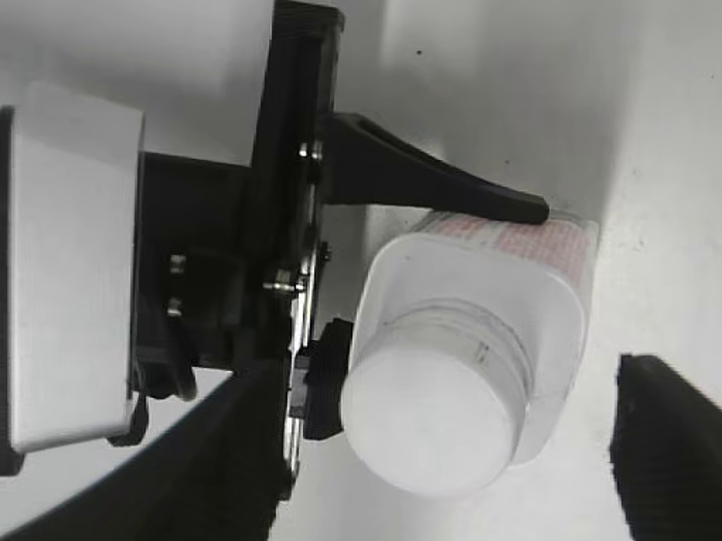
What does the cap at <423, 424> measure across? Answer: 38 mm.
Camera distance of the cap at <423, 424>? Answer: 142 mm.
